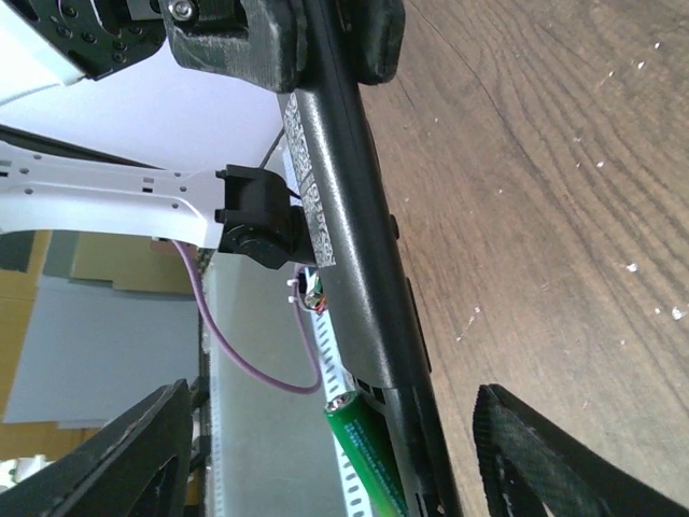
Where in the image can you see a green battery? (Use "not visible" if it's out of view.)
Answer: (366, 453)
